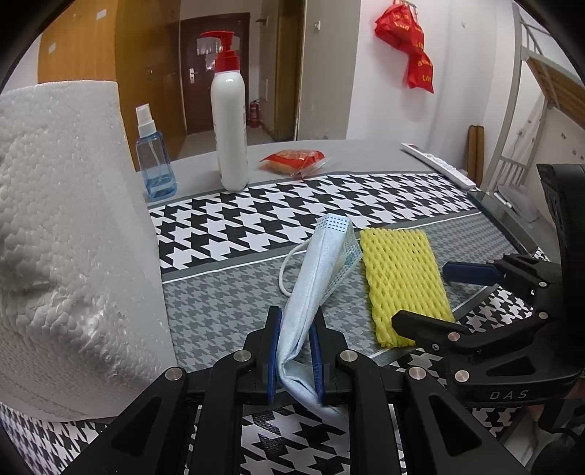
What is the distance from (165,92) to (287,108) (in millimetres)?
1423

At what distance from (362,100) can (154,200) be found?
128.8 cm

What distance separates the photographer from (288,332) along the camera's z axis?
0.088 meters

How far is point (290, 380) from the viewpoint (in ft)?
0.253

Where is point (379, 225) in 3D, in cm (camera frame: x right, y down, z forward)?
(9.1, -3.1, 22.9)

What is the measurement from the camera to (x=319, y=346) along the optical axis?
8.4 centimetres

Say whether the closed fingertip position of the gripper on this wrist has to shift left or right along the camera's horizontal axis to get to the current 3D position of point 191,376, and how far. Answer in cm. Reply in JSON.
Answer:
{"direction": "left", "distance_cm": 3.8}

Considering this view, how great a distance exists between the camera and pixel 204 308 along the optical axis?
0.503 feet

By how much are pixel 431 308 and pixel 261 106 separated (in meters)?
3.598

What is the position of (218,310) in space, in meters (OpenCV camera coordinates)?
(-0.055, 0.041, 0.153)

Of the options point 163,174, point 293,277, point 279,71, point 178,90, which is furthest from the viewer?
point 178,90

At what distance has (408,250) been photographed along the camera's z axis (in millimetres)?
183

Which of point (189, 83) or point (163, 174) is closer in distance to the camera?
point (163, 174)

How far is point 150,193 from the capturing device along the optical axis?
248 millimetres

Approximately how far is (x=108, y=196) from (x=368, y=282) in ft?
0.581

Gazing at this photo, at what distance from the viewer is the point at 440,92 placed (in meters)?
1.066

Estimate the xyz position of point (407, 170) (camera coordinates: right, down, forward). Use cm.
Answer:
(20.5, -15.2, 35.2)

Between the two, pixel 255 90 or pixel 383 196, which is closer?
pixel 383 196

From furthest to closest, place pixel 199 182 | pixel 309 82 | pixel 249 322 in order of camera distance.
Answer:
1. pixel 309 82
2. pixel 199 182
3. pixel 249 322

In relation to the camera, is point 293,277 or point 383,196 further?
point 383,196

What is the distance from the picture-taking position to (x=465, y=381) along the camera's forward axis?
2.49 inches

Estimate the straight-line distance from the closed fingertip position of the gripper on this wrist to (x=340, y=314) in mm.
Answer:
42

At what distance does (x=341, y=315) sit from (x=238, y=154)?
201 millimetres

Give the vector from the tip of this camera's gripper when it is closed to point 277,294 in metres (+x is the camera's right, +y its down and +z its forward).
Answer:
(-0.012, -0.005, 0.035)

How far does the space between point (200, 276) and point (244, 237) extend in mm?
57

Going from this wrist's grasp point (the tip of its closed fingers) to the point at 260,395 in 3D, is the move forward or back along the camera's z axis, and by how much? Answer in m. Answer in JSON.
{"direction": "back", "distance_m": 0.067}

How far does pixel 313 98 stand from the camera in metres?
1.431
